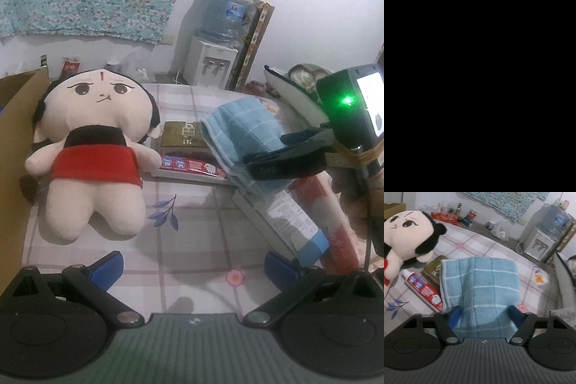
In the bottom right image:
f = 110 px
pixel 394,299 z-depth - 15.3 cm
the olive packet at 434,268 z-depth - 17.8 cm
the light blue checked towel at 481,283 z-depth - 14.1 cm
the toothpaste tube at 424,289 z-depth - 16.1 cm
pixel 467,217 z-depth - 133.7 cm
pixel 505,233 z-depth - 115.8 cm
